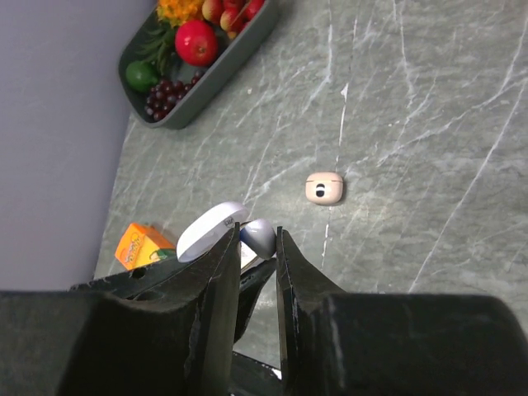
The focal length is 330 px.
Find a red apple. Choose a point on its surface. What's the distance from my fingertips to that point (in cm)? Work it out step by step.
Where the fingertips would meet: at (258, 236), depth ≈ 14.9 cm
Red apple: at (195, 40), depth ≈ 57.8 cm
Forward = object depth - fingertip depth = 57.8 - 14.9 = 42.9 cm
Right of the fingertips ≈ -12.9 cm
Down from the fingertips ≈ -29.7 cm
Distance = √(forward² + right² + down²) = √(42.9² + (-12.9)² + (-29.7)²) = 53.7 cm
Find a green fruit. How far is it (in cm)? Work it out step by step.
Position in the image: (142, 77)
Opposite edges: (129, 84), (152, 66)
Size in the image = √((152 - 129)² + (84 - 66)²) = 29 px
True size ≈ 6.1 cm
Depth = focal length · true size / size in the image = 330 · 6.1 / 29 = 69.4 cm
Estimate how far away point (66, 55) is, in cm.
65.1
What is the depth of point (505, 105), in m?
0.385
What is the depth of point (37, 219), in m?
0.627
